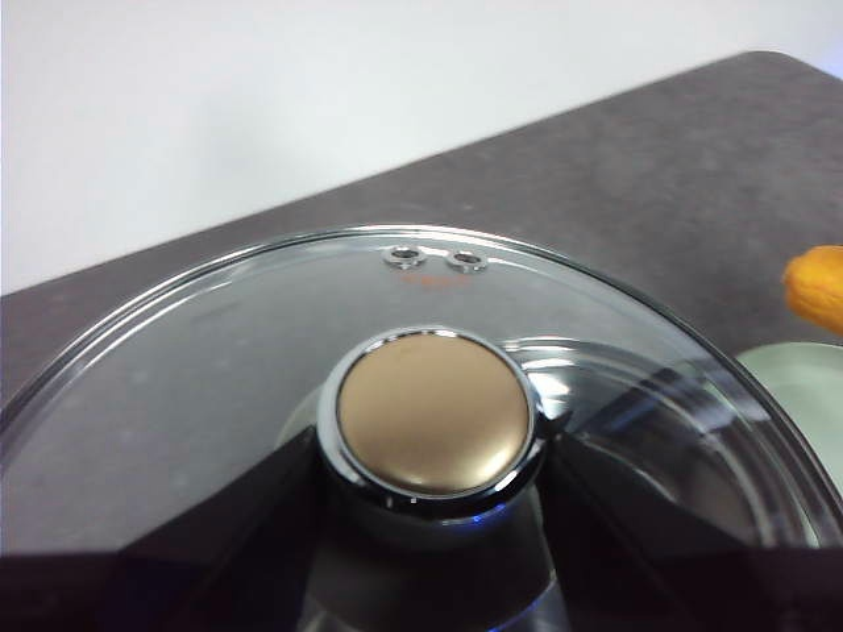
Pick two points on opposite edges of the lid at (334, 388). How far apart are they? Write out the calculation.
True span ≈ 20.9 cm
Edges: (22, 392), (755, 384)
Span in the image = √((755 - 22)² + (392 - 384)²) = 733 px
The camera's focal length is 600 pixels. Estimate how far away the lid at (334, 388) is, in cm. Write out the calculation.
Distance = focal length × true span / span in the image = 600 × 20.9 / 733 = 17.1 cm
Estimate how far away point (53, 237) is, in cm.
68.2
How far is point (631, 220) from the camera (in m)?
0.71
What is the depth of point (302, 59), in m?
0.68
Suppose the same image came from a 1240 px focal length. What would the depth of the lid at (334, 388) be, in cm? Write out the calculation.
Distance = focal length × true span / span in the image = 1240 × 20.9 / 733 = 35.4 cm
